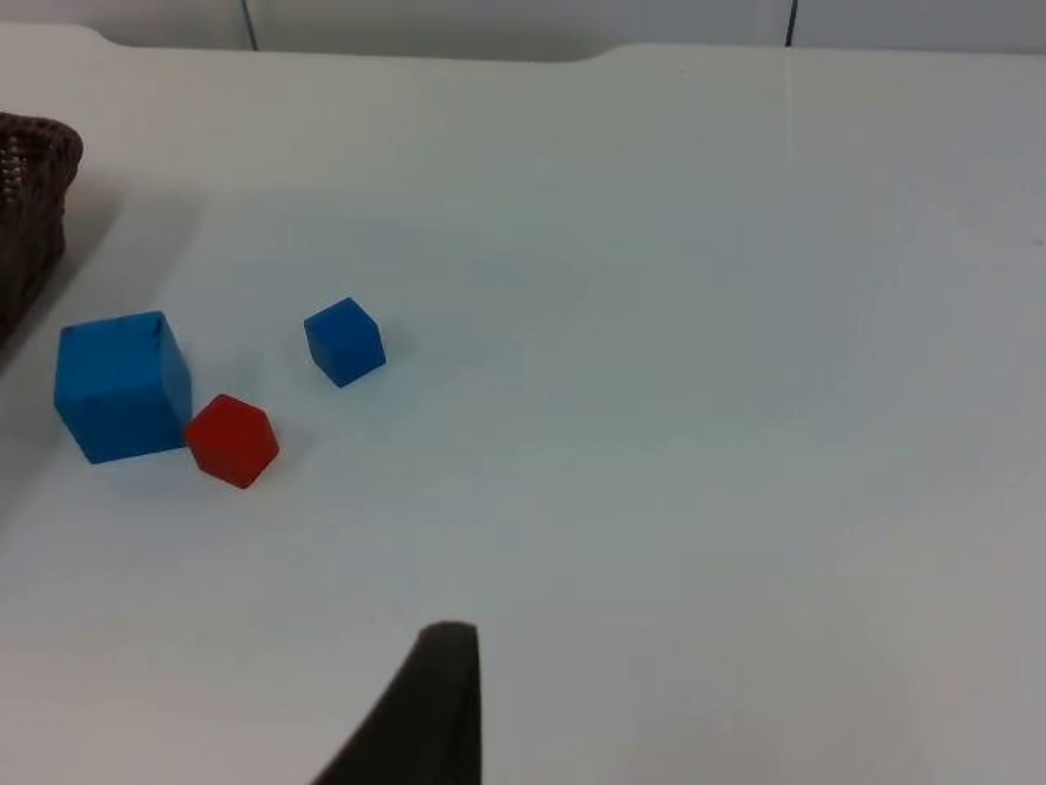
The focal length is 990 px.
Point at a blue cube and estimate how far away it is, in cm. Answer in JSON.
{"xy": [121, 376], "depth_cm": 46.6}
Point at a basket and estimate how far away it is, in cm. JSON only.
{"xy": [41, 151], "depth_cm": 54.2}
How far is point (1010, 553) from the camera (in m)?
0.442
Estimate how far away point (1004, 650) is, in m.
0.413
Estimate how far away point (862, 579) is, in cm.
43.7
